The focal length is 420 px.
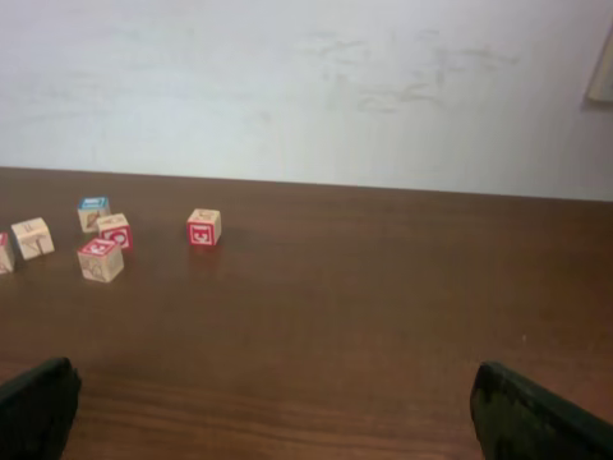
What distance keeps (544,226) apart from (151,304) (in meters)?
0.493

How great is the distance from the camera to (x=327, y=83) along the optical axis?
0.564 m

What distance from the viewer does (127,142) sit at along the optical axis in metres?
0.607

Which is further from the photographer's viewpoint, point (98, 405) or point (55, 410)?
point (98, 405)

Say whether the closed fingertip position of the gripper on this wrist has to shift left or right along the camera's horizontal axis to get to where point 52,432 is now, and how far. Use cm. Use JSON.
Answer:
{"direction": "left", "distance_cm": 4.4}

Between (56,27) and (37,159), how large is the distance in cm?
20.6

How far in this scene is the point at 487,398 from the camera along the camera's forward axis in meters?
0.092

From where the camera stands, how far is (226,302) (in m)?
0.382

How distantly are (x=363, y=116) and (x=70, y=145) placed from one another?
44.4 cm

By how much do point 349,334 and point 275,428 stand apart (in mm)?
110

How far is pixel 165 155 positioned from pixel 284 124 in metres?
0.188

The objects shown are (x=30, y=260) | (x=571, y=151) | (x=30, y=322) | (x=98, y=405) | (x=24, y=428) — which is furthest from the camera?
(x=571, y=151)

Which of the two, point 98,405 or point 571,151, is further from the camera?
point 571,151

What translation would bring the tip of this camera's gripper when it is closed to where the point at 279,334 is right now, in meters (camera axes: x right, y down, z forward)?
(-0.016, 0.054, 0.256)

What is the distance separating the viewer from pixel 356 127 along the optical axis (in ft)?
1.945

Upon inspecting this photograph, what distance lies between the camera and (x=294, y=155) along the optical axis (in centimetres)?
61.4

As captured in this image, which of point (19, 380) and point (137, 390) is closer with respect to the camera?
point (19, 380)

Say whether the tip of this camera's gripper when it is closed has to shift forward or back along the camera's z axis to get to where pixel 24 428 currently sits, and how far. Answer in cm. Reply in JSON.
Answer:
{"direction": "back", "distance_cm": 2.2}

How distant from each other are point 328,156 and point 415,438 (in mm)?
419

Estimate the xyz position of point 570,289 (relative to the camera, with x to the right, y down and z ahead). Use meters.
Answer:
(0.265, 0.060, 0.440)

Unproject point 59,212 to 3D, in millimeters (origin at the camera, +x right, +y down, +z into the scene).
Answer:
(-319, -22, 508)

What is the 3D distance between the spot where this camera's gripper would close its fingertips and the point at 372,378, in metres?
0.244

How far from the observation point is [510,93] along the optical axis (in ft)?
1.868

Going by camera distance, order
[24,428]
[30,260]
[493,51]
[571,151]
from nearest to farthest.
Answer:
[24,428]
[30,260]
[493,51]
[571,151]

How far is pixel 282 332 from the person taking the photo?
353 millimetres

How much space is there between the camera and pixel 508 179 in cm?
62.9

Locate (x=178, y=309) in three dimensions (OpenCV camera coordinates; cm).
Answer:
(-11.7, 7.2, 36.8)
